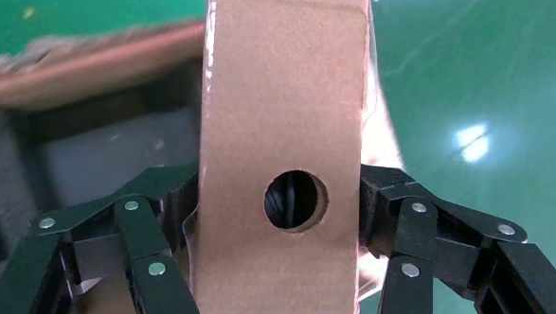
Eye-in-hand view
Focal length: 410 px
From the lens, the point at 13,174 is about forty-four centimetres away.
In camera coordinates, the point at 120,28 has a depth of fifty-four centimetres.
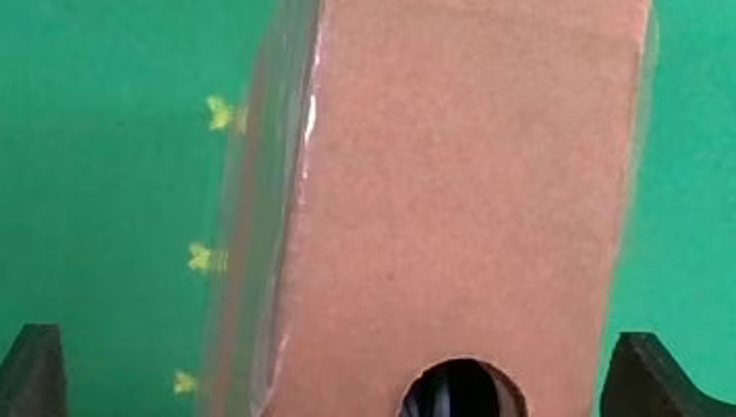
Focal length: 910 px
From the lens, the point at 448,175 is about thirteen centimetres away.
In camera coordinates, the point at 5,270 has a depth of forty centimetres.
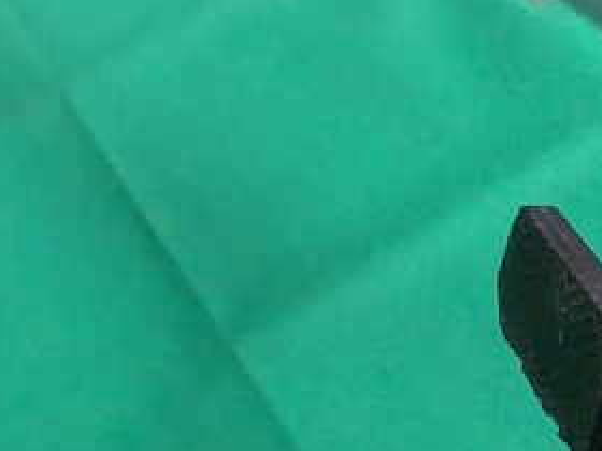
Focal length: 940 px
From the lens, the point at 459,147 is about sixty-eight centimetres away.
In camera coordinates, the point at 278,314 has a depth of sixty-four centimetres.
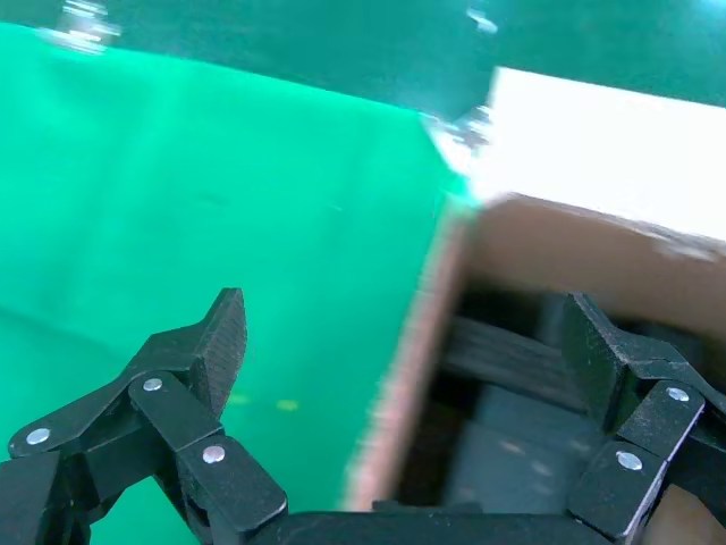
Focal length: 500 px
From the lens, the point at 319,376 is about fifty-two centimetres away.
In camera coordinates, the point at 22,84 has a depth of sixty-five centimetres.
